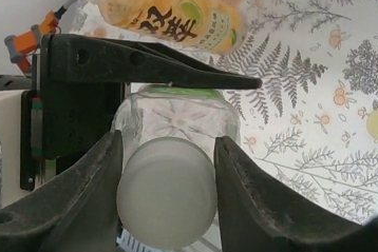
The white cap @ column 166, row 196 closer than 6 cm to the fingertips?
Yes
